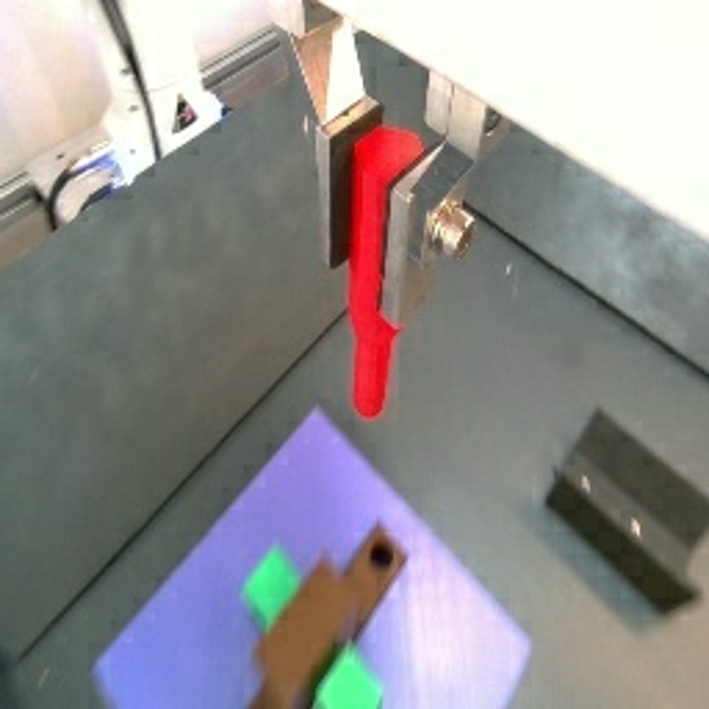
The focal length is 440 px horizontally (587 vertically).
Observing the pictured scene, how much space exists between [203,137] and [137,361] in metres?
0.181

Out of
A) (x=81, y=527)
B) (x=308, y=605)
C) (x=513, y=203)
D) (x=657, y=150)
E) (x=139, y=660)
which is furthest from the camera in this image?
(x=513, y=203)

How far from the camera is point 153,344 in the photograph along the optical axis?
415 mm

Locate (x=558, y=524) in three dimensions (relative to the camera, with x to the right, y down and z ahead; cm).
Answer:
(20.6, 12.2, 41.8)

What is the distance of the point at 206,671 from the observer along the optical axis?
31.2 cm

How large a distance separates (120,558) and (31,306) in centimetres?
18.7

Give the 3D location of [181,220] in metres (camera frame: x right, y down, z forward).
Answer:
(-0.163, -0.102, 0.427)

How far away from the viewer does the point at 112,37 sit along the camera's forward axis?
0.474 m

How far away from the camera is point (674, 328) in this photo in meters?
0.508

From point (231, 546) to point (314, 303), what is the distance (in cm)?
23.3

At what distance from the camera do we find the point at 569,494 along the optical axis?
1.298ft

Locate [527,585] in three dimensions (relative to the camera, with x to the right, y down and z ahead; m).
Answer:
(0.165, 0.156, 0.392)

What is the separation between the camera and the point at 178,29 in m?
0.497

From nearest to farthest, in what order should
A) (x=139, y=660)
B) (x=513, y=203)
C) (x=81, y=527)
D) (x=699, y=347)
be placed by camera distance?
(x=139, y=660), (x=81, y=527), (x=699, y=347), (x=513, y=203)

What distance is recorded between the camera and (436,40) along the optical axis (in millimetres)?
73

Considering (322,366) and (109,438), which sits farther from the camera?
(322,366)

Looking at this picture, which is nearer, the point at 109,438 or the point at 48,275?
the point at 48,275

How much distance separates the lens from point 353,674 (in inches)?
10.37

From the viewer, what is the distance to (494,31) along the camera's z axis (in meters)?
0.066

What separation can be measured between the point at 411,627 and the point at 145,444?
273 mm

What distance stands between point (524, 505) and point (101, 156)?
627mm

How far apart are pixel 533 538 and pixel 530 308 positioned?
22.8 centimetres

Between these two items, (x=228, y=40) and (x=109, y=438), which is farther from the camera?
(x=228, y=40)
